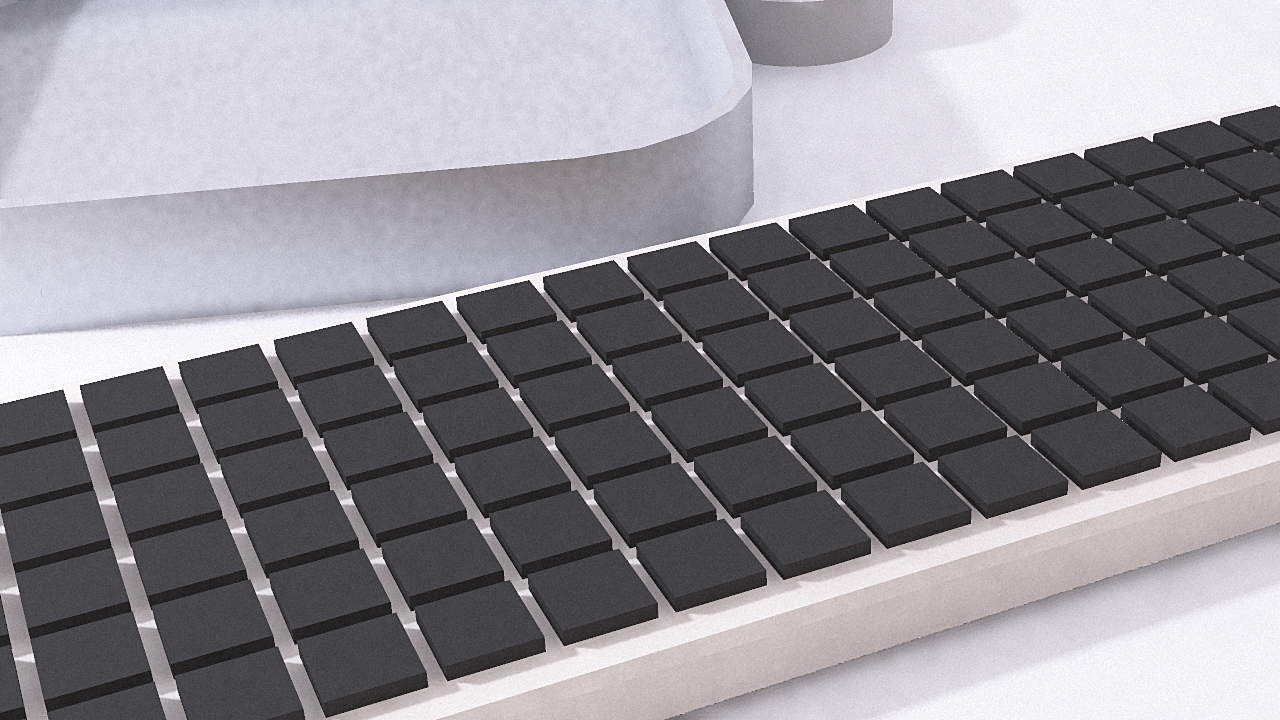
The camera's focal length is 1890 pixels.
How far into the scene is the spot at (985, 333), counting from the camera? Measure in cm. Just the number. 36
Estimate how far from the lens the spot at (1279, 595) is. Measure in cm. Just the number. 32
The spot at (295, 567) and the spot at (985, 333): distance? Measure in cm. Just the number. 14
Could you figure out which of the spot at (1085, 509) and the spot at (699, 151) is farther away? spot at (699, 151)
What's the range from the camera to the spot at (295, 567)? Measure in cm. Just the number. 31
